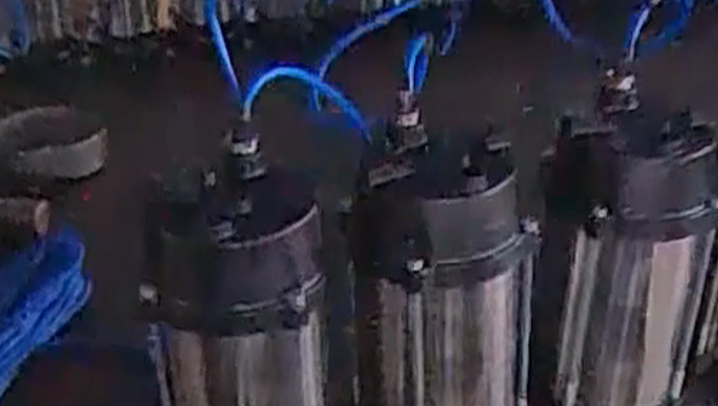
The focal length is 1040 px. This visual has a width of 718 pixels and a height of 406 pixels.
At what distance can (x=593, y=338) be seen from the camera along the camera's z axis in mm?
801

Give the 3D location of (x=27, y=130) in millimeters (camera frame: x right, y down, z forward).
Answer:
(-398, -87, 1251)

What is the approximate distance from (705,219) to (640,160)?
0.297 ft

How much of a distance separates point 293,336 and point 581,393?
0.294 m

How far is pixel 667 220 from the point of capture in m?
0.735

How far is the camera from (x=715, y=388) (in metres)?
0.842

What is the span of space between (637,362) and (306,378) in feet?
0.934

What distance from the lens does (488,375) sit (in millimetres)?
743

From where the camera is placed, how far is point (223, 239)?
24.55 inches

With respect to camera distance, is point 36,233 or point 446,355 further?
point 36,233

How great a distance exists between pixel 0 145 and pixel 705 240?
861 mm

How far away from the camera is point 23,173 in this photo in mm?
1252

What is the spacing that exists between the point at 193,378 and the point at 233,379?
29mm

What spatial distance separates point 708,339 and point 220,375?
39.6 centimetres

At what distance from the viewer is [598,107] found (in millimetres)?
759

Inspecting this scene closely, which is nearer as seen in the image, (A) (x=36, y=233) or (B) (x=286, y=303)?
(B) (x=286, y=303)

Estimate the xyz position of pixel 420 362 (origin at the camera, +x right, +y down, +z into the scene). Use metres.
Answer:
(0.044, 0.113, 0.737)

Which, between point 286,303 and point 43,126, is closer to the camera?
point 286,303

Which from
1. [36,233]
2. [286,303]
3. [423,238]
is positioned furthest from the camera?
[36,233]

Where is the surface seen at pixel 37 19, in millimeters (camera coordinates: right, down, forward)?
(-434, -248, 1406)

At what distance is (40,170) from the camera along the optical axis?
1248 mm

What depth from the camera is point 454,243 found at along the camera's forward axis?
0.713 metres

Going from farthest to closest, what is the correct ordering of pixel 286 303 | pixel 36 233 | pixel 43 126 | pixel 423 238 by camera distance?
pixel 43 126, pixel 36 233, pixel 423 238, pixel 286 303
